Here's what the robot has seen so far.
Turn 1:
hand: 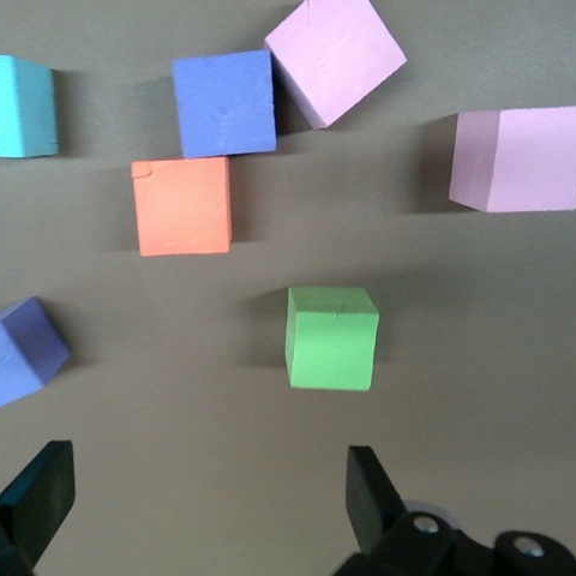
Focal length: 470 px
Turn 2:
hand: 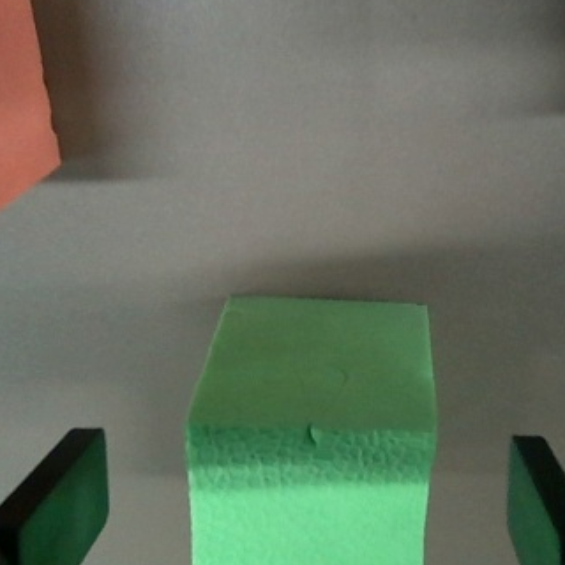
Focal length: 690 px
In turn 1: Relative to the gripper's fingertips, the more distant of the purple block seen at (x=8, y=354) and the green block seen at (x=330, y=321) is the purple block.
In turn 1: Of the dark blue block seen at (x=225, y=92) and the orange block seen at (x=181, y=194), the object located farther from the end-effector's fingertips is the dark blue block.
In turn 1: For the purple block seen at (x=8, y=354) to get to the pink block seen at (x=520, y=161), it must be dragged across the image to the right.
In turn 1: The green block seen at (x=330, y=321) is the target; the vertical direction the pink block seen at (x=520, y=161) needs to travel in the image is down.
